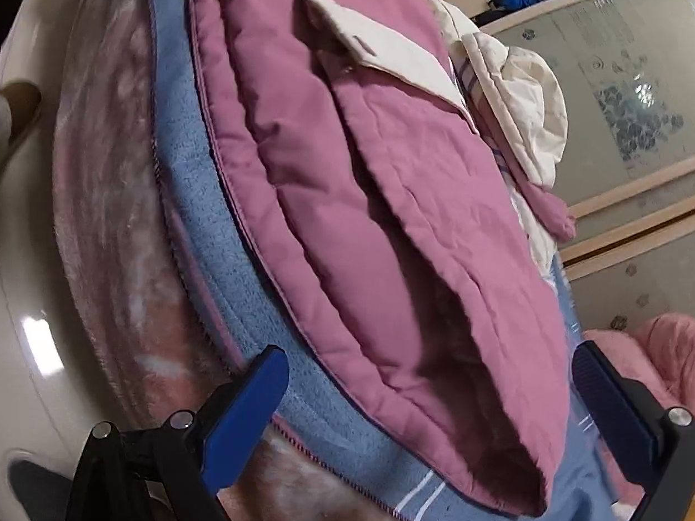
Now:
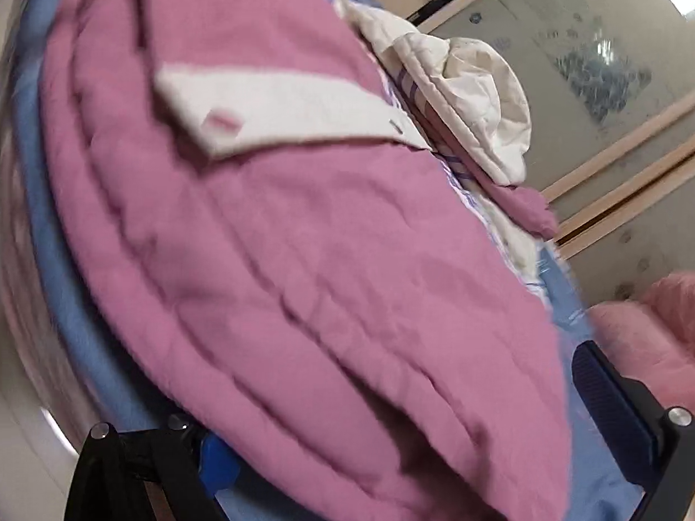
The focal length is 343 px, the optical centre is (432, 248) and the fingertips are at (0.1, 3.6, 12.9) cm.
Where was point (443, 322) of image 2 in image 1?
[488, 254]
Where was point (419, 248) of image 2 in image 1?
[477, 195]
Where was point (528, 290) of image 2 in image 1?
[543, 279]
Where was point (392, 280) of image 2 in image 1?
[457, 210]
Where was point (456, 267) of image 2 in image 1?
[502, 221]
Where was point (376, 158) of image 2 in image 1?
[452, 121]
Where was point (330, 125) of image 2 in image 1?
[427, 82]
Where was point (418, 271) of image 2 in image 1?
[476, 211]
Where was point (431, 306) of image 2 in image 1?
[481, 240]
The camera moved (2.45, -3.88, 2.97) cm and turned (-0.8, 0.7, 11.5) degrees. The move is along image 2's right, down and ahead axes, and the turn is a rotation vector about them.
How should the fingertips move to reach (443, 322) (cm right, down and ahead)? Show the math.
Same point in image 1: (488, 254)
Lens distortion: small
Corrected for the turn = (488, 254) rotated by (0.8, -0.7, -11.5) degrees = (483, 238)
Shift in y = 238 - 322 = -84 px
Pixels from centre = 238 - 248 = -10 px
Depth = (focal length * move down - pixels from centre * move ahead) / shift = (343 * (-3.88) - (-10) * 2.97) / (-84) = (-1330.84 - (-29.7)) / (-84) = -1301.14 / (-84) = 15.5 cm
Right of the camera = (x - centre x) * depth / focal length = (443 - 432) * 15.5 / 343 = 0.5 cm
Down from the camera = (y - centre y) * depth / focal length = (322 - 248) * 15.5 / 343 = 3.3 cm
Offset = (right, down, depth) - fingertips = (0.5, 3.3, 15.5) - (0.1, 3.6, 12.9) = (0.4, -0.3, 2.6) cm
Would closing now pinch that exact spot? no
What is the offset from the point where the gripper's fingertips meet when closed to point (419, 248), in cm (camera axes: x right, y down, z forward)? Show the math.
Same point in image 1: (477, 195)
Lens distortion: small
Corrected for the turn = (477, 195) rotated by (0.8, -0.7, -11.5) degrees = (461, 183)
Shift in y = 183 - 248 = -65 px
Pixels from centre = 183 - 248 = -65 px
Depth = (focal length * move down - pixels from centre * move ahead) / shift = (343 * (-3.88) - (-65) * 2.97) / (-65) = (-1330.84 - (-193.05)) / (-65) = -1137.79 / (-65) = 17.5 cm
Right of the camera = (x - centre x) * depth / focal length = (419 - 432) * 17.5 / 343 = -0.7 cm
Down from the camera = (y - centre y) * depth / focal length = (248 - 248) * 17.5 / 343 = 0.0 cm
Offset = (right, down, depth) - fingertips = (-0.7, 0.0, 17.5) - (0.1, 3.6, 12.9) = (-0.8, -3.6, 4.6) cm
Would closing now pinch that exact spot? no
